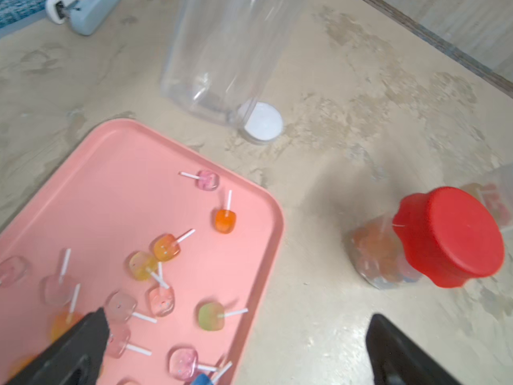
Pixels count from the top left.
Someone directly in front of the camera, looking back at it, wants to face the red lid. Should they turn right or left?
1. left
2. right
1. left
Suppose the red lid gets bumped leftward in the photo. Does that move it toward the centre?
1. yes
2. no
1. yes
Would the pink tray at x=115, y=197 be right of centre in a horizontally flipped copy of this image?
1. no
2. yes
2. yes
